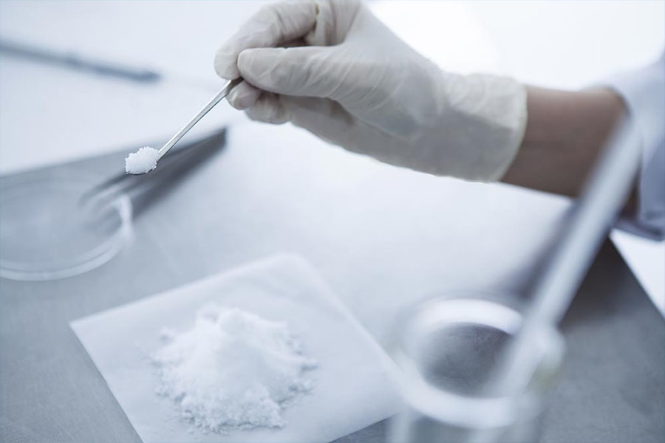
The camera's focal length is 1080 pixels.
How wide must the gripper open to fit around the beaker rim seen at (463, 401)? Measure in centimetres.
6.4
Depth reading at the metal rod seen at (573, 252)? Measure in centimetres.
36.4
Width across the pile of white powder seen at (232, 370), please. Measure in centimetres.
8.0
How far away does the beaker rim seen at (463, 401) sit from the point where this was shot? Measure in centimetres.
41.1
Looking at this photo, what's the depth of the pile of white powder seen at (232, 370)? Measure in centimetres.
55.5
